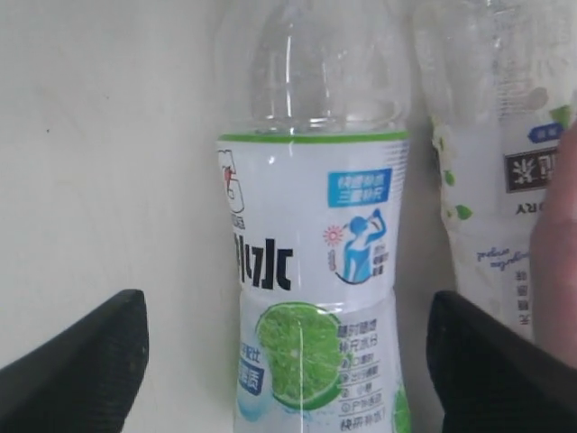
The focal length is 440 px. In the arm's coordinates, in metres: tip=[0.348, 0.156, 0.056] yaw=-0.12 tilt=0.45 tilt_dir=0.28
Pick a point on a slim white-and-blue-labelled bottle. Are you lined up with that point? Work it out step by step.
Slim white-and-blue-labelled bottle: at (313, 71)
Where the gripper would land: (247, 279)
Gap right in the image: about 0.017 m
Gap up in the image: about 0.069 m
Image right, in the arm's axes = (cos(yaw), sin(yaw)) = (cos(-0.12), sin(-0.12)) = (0.993, -0.120)
Image up, in the arm's axes = (-sin(yaw), cos(yaw)) = (0.120, 0.993)
Move = gap right * image right + gap up * image up = 0.017 * (0.993, -0.120) + 0.069 * (0.120, 0.993) = (0.025, 0.066) m
New position = tip + move = (0.348, 0.156) + (0.025, 0.066) = (0.373, 0.222) m
Distance to move = sqrt(0.025^2 + 0.066^2) = 0.071 m
Lined up (within 0.02 m)? 0.071 >= 0.02, so no
